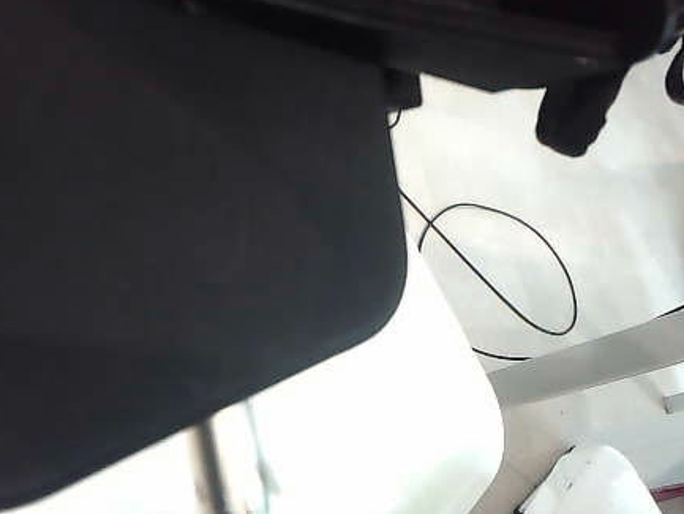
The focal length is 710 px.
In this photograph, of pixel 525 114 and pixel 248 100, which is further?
pixel 525 114

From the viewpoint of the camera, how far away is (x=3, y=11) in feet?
0.26

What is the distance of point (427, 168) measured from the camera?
1.84 m

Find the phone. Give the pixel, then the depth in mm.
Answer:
(108, 206), 85 mm

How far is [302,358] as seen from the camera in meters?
0.10

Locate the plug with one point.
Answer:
(229, 478)

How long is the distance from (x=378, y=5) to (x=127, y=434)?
6.5 centimetres

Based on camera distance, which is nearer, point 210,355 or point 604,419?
point 210,355

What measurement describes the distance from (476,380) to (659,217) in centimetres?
268.3

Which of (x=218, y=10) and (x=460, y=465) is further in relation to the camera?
(x=460, y=465)

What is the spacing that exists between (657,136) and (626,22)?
3434mm

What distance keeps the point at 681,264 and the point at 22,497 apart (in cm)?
306.5

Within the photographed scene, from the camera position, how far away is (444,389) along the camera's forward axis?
0.44 meters

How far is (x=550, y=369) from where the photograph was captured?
1021 millimetres

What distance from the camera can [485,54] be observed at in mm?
114

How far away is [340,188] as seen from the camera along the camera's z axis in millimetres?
112

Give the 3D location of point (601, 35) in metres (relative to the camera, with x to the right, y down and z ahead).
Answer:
(0.040, -0.034, 0.116)

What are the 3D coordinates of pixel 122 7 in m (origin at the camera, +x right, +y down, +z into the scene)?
(-0.027, -0.031, 0.089)

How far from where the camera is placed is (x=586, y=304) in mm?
2164
